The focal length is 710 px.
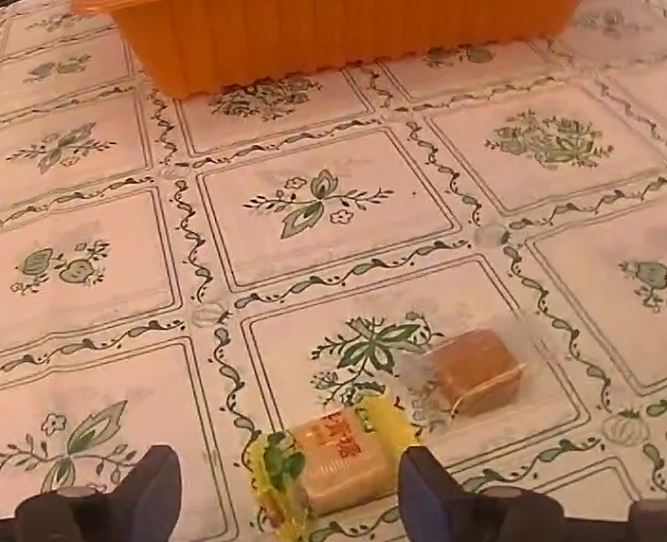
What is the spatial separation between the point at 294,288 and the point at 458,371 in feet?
0.22

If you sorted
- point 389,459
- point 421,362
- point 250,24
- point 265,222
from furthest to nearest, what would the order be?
1. point 250,24
2. point 265,222
3. point 421,362
4. point 389,459

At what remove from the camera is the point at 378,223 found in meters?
0.26

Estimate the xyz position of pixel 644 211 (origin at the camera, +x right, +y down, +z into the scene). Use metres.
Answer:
(0.119, -0.023, 0.251)

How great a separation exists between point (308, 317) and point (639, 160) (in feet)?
0.52

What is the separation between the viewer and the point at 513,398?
0.20 meters

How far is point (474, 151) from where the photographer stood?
285 millimetres

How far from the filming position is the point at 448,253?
24.4 cm

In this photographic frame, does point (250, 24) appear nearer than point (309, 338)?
No

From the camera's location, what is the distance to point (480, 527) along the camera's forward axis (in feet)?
0.31

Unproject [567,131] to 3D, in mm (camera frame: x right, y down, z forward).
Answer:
(102, -61, 292)

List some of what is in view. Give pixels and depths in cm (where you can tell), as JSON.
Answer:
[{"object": "yellow-wrapped snack", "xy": [336, 463], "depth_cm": 17.3}, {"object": "orange tray", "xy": [358, 4], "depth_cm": 30.5}, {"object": "clear-wrapped brown snack", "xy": [477, 370]}]

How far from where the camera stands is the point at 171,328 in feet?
0.74

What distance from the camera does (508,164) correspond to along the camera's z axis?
277mm

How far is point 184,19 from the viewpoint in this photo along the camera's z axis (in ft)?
0.94

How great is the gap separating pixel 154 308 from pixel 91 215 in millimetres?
66

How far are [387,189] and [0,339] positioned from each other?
6.08 inches

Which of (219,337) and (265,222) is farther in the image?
(265,222)
